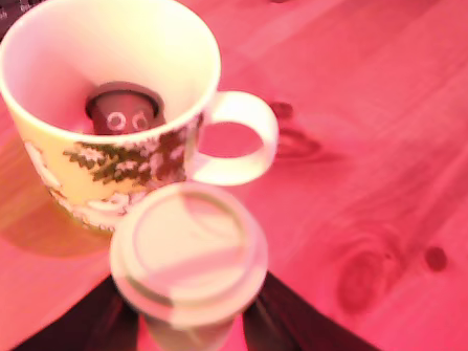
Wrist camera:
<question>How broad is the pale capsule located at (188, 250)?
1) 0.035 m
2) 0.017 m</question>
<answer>1) 0.035 m</answer>
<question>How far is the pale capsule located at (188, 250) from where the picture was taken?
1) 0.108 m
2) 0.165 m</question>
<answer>1) 0.108 m</answer>
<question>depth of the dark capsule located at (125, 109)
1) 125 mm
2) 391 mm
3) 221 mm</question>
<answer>3) 221 mm</answer>
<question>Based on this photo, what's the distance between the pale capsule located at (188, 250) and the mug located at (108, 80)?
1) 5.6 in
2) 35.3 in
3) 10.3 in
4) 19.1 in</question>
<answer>1) 5.6 in</answer>
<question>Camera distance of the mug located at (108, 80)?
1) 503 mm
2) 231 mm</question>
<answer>2) 231 mm</answer>
